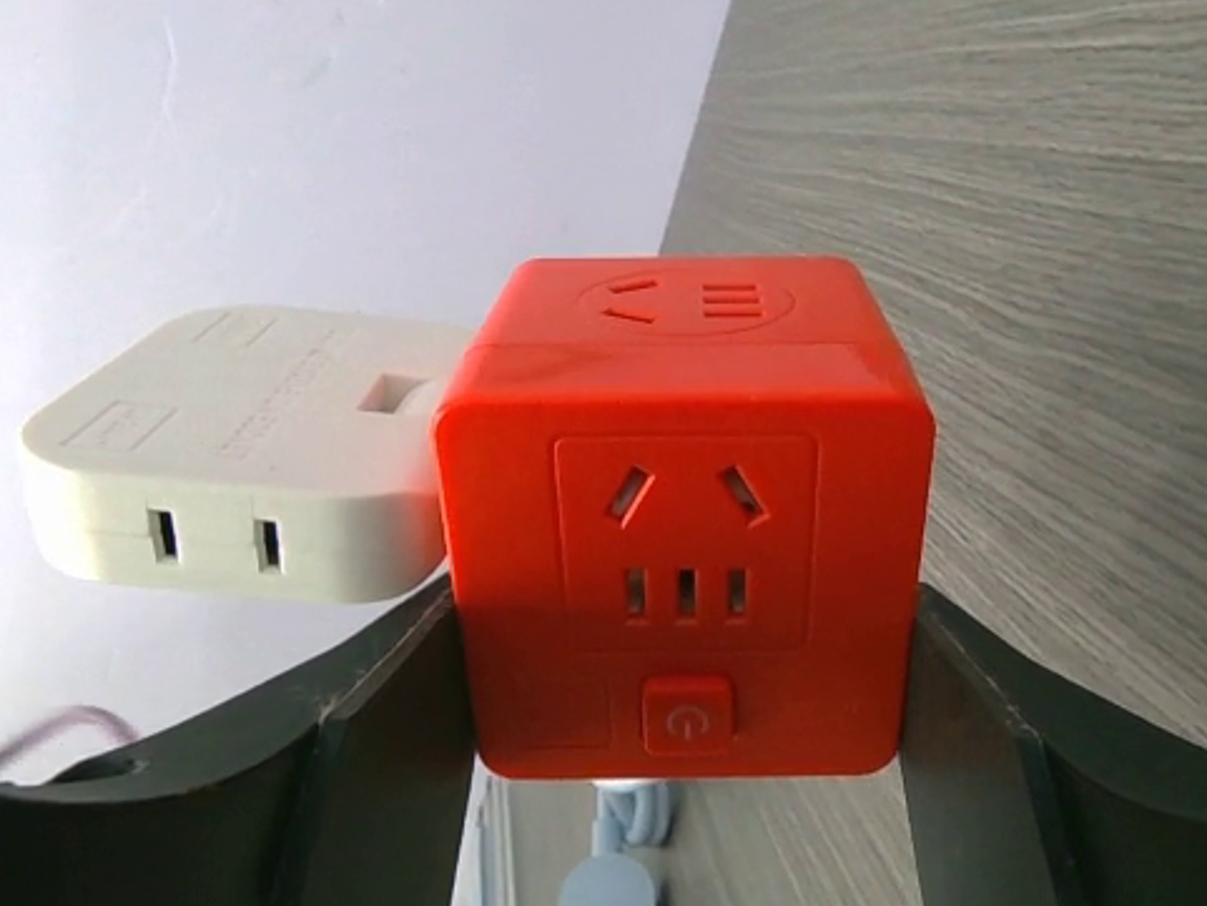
Q: the red socket cube, width
(Unit: millimetres) Tell me briefly.
A: About 58 millimeters across.
Q: What's the depth of the white plug in this frame? (Unit: millimetres) Answer in a sentence.
A: I'd estimate 125 millimeters.
Q: Could you estimate how far the red socket cube is from the camera? (Unit: millimetres) Tell me briefly.
A: 117 millimeters from the camera.
